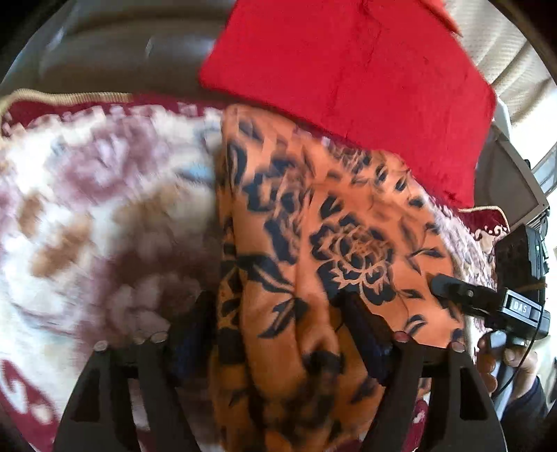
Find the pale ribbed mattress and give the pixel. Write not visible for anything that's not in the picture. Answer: not visible
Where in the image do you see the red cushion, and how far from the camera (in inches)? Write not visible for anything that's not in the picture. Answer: (x=347, y=87), 11 inches
